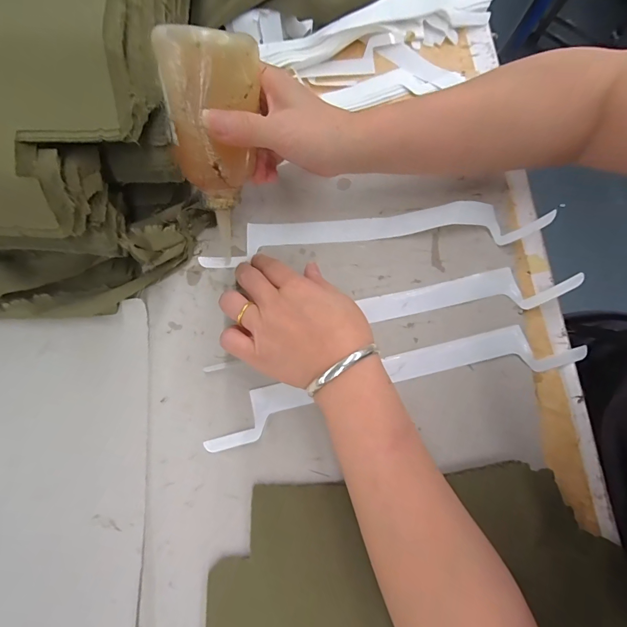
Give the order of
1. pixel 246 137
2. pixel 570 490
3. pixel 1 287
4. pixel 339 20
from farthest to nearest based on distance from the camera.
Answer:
pixel 339 20
pixel 1 287
pixel 570 490
pixel 246 137

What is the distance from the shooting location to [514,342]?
0.947ft

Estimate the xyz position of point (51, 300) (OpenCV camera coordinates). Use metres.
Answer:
(-0.226, -0.011, 0.298)

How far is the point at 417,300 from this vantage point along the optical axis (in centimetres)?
30.5

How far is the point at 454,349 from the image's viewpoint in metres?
0.292

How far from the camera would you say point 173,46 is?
0.207 meters

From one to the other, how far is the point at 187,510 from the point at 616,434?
328mm

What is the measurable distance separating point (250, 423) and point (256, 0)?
0.407 metres

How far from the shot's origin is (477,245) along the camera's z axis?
31.2cm

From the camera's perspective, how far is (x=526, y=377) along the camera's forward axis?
11.09 inches

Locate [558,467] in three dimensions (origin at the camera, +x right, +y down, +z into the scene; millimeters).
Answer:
(189, 119, 266)

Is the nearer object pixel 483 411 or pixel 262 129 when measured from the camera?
pixel 262 129

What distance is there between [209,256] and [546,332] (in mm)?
303

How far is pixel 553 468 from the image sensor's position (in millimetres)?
266

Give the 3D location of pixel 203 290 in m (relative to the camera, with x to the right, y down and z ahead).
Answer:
(-0.101, -0.021, 0.319)

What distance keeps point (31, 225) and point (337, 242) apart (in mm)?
229

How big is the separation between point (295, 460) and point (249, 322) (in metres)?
0.118

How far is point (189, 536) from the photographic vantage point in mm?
270

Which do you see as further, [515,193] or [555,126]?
[515,193]

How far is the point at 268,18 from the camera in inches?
13.91

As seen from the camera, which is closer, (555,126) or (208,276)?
(555,126)

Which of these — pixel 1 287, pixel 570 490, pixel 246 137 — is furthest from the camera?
pixel 1 287

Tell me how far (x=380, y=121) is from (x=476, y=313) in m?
0.174
